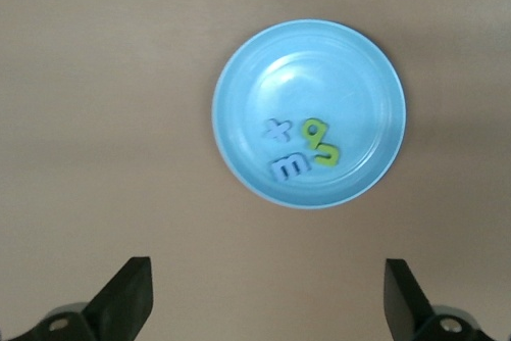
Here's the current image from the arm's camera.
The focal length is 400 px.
side-to-side offset of the blue plate seen at (x=300, y=55) from fingertips 0.7in right
Along the direction of approach, how far does the blue plate seen at (x=300, y=55) lie ahead of the tips? About 10.2in
